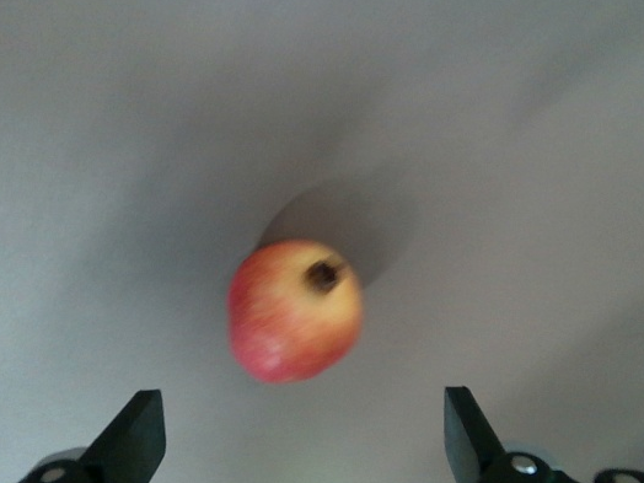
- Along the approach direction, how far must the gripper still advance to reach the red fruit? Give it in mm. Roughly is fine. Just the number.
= 79
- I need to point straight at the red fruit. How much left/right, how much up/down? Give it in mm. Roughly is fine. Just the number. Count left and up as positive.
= 8, 8
